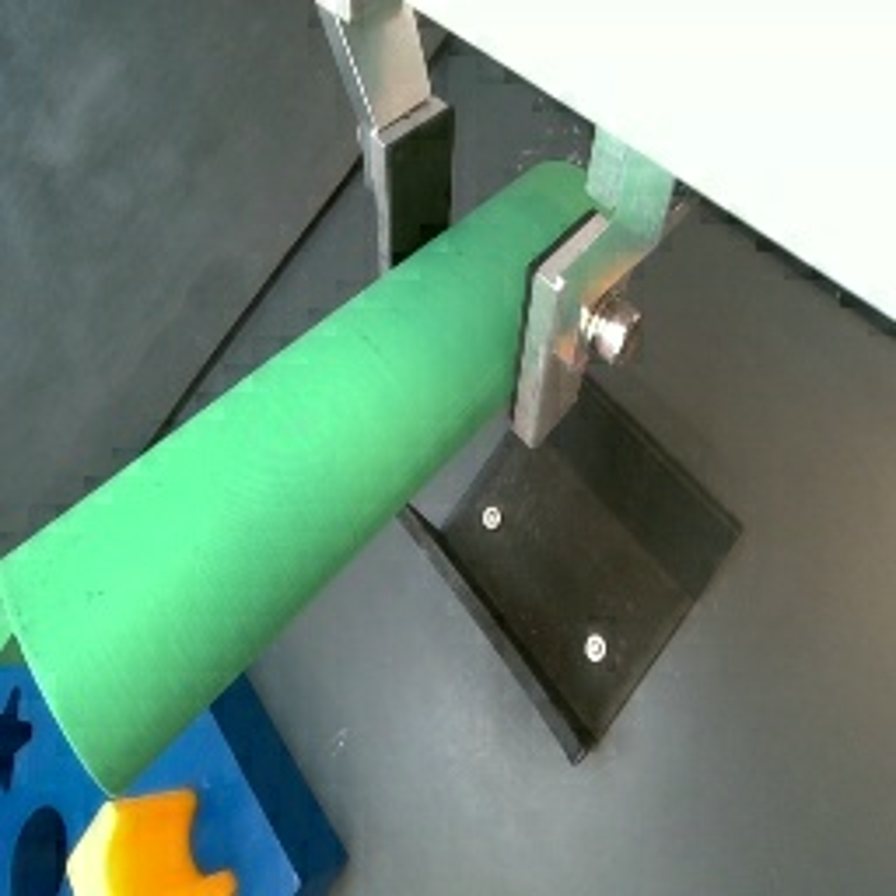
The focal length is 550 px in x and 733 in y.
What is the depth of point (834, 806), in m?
0.24
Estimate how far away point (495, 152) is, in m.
0.38
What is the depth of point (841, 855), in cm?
23.3
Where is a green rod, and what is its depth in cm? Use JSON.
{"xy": [131, 610], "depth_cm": 9.4}
